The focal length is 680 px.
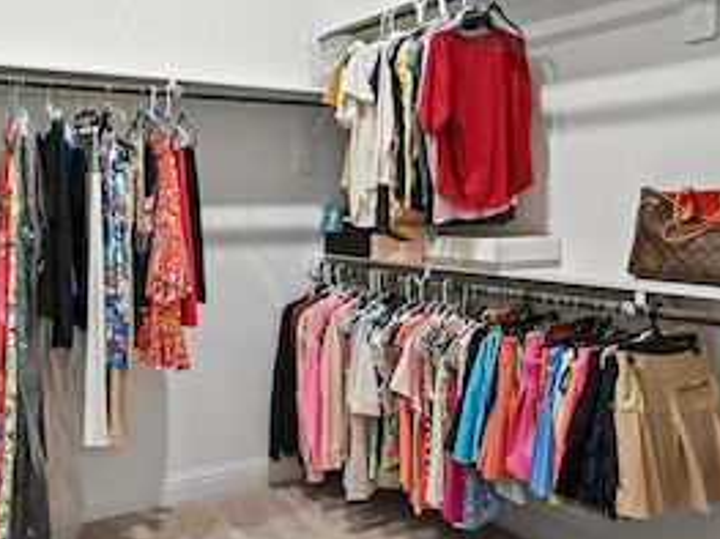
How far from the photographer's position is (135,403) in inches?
104

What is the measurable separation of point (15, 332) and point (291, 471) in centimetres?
153

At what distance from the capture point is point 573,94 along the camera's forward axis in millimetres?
2506

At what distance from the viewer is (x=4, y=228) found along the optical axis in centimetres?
188

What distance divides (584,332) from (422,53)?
100 centimetres

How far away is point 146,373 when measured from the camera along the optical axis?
264cm

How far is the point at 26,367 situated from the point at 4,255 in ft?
1.28

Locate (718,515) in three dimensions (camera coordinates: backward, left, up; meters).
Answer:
(-2.31, -0.93, -0.67)

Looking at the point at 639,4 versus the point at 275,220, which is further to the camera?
the point at 275,220

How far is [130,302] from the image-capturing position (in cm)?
212

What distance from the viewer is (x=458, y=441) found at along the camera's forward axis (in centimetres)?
233

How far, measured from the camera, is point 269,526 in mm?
2645

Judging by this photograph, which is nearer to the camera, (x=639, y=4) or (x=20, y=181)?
(x=20, y=181)

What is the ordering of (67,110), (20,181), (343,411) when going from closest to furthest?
(20,181) < (67,110) < (343,411)

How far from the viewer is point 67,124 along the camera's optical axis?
2.06 metres

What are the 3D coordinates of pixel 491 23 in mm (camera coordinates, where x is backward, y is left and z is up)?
(-2469, -414, 856)

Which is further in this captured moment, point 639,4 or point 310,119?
point 310,119

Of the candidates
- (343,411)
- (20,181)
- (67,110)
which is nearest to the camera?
(20,181)

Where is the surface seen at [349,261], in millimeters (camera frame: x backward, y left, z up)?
(-2916, 81, 44)

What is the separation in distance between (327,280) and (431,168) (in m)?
0.92

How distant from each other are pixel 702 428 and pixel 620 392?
11.1 inches

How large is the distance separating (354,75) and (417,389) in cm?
115

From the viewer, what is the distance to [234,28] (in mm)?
2763
